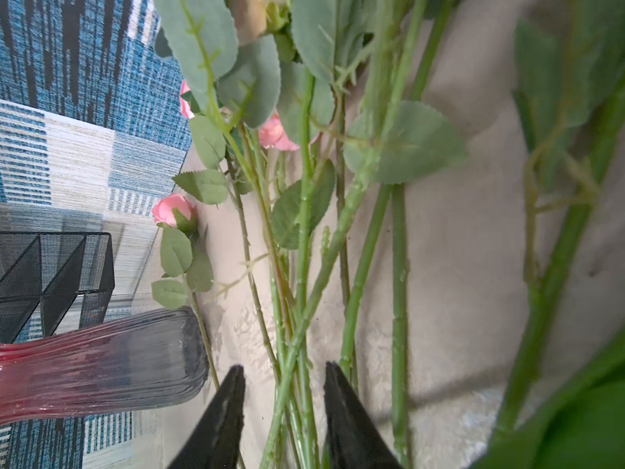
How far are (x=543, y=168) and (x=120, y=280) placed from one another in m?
0.920

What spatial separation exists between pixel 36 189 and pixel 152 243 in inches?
9.92

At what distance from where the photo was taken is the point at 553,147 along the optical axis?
95mm

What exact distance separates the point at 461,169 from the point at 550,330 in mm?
61

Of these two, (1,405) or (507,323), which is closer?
(507,323)

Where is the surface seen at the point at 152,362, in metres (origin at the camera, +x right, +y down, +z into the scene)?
(-0.164, 0.122, 0.254)

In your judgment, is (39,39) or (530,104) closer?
(530,104)

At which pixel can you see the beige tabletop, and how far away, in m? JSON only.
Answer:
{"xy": [461, 284], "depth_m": 0.114}

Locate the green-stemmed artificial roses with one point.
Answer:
(303, 243)

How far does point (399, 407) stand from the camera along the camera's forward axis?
126 millimetres

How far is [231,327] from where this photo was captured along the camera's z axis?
10.31 inches

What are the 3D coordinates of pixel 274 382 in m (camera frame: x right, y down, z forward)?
(-0.030, 0.106, 0.202)

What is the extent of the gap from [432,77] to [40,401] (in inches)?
14.24

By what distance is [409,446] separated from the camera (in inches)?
4.89

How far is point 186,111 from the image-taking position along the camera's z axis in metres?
0.282

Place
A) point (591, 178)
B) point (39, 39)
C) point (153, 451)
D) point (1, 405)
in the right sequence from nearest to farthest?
point (591, 178), point (1, 405), point (39, 39), point (153, 451)

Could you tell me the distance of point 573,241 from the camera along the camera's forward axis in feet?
0.302

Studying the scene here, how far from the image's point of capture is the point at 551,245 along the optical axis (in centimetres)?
9.5

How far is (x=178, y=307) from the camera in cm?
28.1
